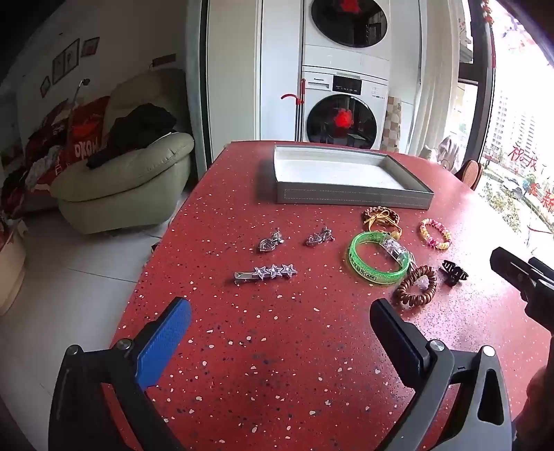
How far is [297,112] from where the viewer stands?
1060 mm

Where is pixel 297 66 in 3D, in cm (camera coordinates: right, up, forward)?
(11.6, 108.1, 103.3)

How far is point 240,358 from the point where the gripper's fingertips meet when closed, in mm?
72

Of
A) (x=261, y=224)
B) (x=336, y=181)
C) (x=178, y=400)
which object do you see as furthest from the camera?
(x=336, y=181)

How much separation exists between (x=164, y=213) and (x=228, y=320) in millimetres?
1001

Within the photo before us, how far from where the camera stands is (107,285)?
0.812 meters

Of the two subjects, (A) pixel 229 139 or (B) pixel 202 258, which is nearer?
(B) pixel 202 258

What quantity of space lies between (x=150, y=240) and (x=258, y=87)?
1.054 meters

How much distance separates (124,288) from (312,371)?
3.398 feet

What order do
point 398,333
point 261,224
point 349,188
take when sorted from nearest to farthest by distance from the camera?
point 398,333 → point 261,224 → point 349,188

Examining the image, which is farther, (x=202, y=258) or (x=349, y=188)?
(x=349, y=188)

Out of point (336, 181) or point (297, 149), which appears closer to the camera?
point (336, 181)

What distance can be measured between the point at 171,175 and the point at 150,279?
0.851 meters

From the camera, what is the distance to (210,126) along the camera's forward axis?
103.2 centimetres

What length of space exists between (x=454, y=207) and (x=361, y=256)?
330mm

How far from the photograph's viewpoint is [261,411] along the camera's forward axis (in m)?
0.116

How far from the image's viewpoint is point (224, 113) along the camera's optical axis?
98.4 cm

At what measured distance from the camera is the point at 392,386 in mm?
122

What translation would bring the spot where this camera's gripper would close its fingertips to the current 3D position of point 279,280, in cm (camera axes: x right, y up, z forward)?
(0.0, -0.8, 8.2)

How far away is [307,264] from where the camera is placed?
229 millimetres

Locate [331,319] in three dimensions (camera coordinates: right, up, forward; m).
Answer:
(0.046, -0.073, 0.176)

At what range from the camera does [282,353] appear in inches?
6.03

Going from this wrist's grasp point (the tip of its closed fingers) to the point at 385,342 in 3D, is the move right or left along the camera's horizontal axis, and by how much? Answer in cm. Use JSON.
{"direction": "right", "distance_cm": 5.1}

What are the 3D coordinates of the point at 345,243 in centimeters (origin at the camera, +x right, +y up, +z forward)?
(8.2, -0.7, 25.7)

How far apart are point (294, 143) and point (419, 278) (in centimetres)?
52.8

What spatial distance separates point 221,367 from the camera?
142mm

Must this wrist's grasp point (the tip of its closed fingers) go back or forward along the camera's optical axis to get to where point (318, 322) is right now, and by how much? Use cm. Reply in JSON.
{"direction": "forward", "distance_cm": 4.4}
